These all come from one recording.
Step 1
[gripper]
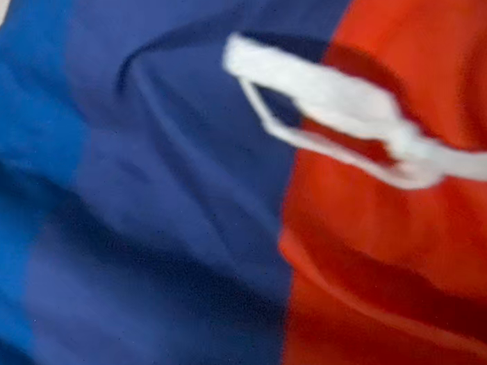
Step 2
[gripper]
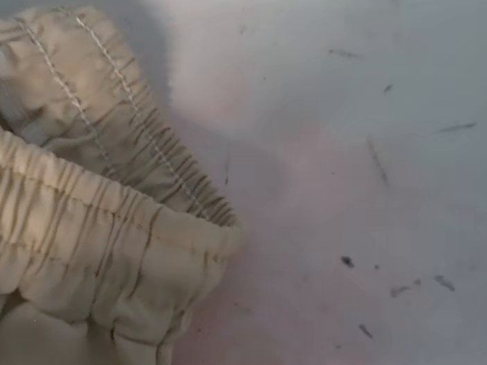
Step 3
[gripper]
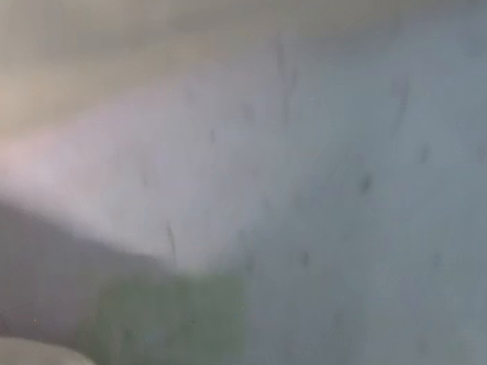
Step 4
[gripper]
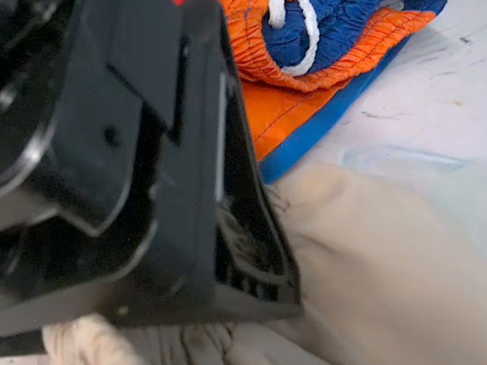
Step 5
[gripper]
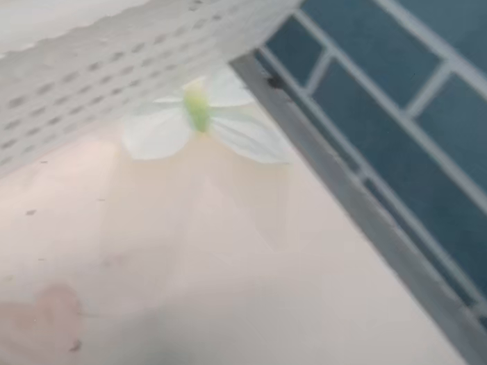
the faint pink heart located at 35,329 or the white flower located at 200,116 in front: the faint pink heart
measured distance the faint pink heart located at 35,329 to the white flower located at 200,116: 13.6 cm
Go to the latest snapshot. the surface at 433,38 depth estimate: 27.3 cm
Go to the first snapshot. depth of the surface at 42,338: 13.8 cm
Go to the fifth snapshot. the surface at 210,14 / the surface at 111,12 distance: 8.0 cm
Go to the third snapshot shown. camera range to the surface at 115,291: 9.5 cm
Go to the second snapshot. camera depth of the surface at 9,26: 13.7 cm
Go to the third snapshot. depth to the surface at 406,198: 9.2 cm
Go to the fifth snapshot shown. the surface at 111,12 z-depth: 12.4 cm
